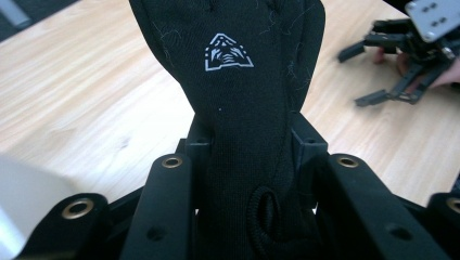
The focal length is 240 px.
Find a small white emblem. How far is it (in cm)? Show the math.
Location: (226, 54)
Edge pixels: (206, 53), (243, 49)
Size in pixels = √((243 − 206)² + (53 − 49)²) = 37 px
Physical size ≈ 1.5 cm
Depth = focal length × physical size ÷ size in pixels = 240 × 1.5 ÷ 37 = 9.7 cm
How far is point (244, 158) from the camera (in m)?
0.08
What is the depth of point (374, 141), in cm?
33.5
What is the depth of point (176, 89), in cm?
33.7
